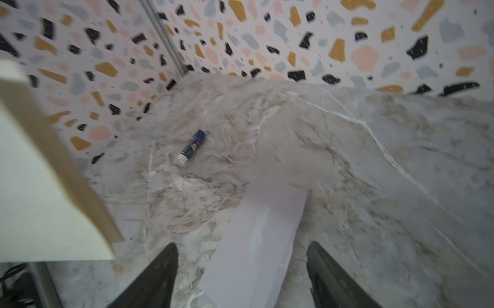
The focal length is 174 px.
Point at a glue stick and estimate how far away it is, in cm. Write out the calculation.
Position in the image: (191, 146)
Edge pixels: (179, 162), (204, 132)
Span in pixels = √((204 − 179)² + (162 − 132)²) = 39 px
True span ≈ 10.1 cm
Depth = focal length × true span / span in pixels = 174 × 10.1 / 39 = 45.1 cm
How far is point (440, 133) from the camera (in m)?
0.324
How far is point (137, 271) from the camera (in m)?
0.334
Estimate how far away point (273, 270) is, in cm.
27.5
